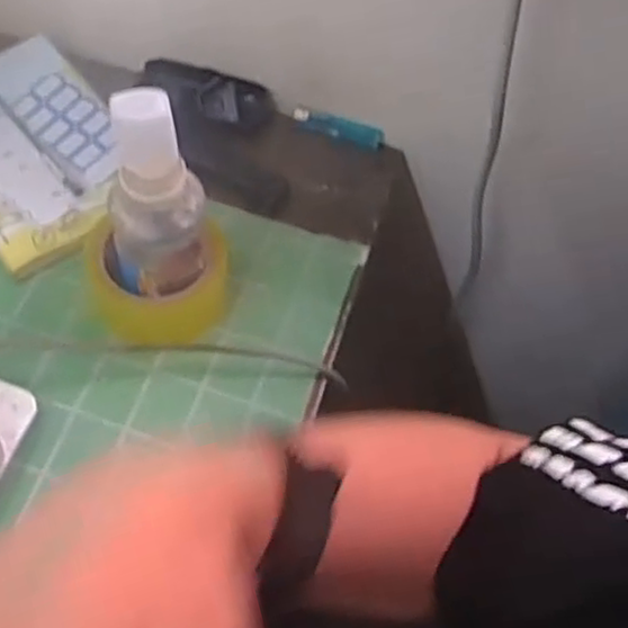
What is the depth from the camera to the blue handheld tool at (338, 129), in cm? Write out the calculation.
Edges: (293, 114), (385, 141)
Physical size across the line of sight ≈ 8.2 cm
Size in pixels = √((385 - 293)² + (141 - 114)²) = 96 px
Focal length ≈ 800 px
Distance from the camera = focal length × physical size / size in pixels = 800 × 8.2 / 96 = 68.3 cm
